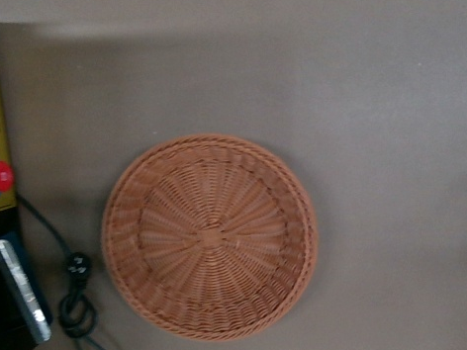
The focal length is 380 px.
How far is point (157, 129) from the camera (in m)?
0.543
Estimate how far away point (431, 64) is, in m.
0.505
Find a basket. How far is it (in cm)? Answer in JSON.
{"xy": [210, 232], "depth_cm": 56.3}
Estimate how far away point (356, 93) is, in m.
0.519
